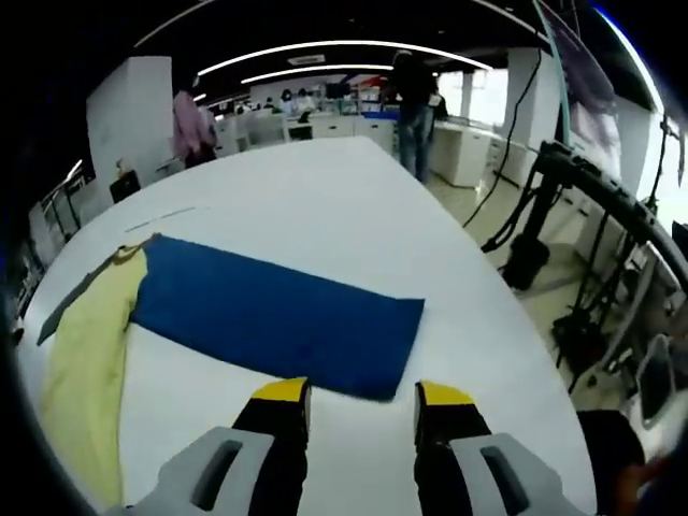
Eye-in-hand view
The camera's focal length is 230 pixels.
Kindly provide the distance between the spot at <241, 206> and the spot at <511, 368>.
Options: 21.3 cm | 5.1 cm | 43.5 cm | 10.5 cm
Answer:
43.5 cm
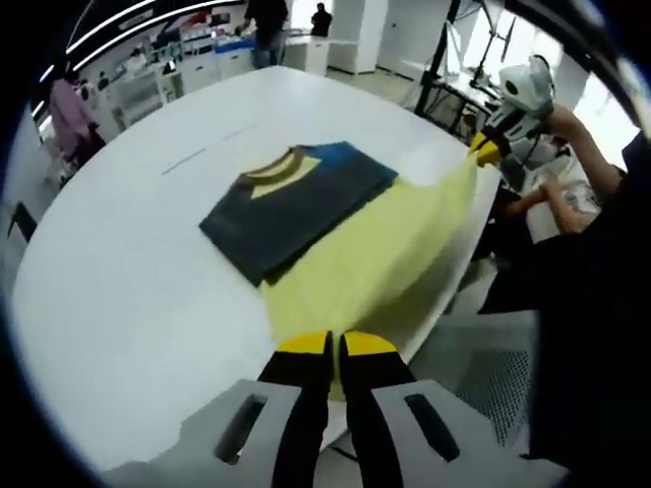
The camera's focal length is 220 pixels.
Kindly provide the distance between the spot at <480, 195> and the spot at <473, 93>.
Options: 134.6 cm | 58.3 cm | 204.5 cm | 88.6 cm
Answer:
58.3 cm
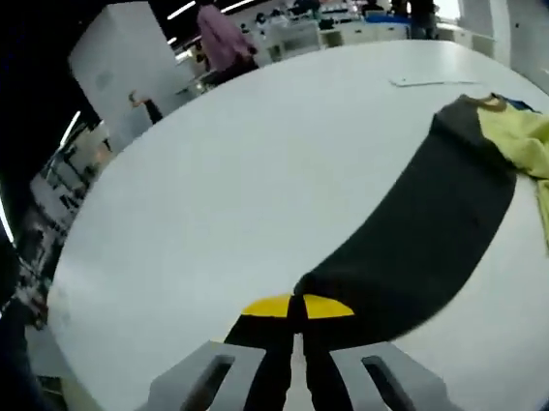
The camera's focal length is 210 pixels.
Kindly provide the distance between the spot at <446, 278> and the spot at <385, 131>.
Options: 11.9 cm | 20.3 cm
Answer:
20.3 cm
